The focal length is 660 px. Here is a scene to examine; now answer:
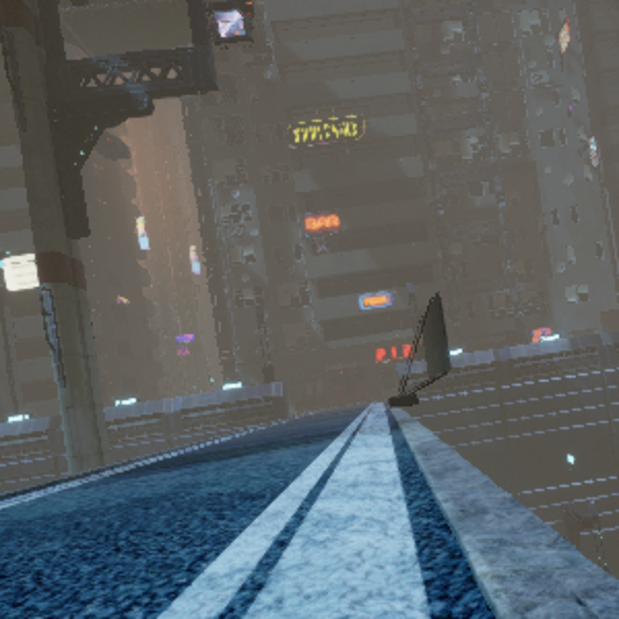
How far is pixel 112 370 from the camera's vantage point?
180 feet

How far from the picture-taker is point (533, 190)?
51.5m

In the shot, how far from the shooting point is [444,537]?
6.96ft

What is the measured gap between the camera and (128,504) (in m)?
4.74

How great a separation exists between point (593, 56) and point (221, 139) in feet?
97.0

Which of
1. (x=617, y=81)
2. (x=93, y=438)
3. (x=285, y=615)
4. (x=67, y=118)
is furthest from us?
(x=617, y=81)

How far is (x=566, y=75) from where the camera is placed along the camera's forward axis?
49785 millimetres

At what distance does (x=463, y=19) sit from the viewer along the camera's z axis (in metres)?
51.3

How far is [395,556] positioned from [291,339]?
1877 inches

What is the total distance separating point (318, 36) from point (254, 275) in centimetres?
1734

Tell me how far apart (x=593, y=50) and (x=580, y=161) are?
34.1 feet

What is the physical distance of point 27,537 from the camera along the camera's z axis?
3.91 metres

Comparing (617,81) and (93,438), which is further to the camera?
(617,81)

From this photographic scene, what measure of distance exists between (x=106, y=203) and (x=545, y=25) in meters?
38.8

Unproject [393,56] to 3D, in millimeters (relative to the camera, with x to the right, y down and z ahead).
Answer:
(6338, -17676, 48642)

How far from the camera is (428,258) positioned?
46.2m

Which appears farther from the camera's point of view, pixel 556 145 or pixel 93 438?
pixel 556 145

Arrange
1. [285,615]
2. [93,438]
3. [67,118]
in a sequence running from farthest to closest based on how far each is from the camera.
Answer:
[67,118], [93,438], [285,615]

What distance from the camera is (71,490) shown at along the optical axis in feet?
23.3

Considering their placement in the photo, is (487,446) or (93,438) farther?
(487,446)

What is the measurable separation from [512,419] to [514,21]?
32243 mm

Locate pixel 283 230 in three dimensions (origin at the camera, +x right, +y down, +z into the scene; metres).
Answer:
(-1.45, -5.62, 50.66)

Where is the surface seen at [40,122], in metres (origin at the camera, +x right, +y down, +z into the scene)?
(-9.09, -6.36, 26.31)
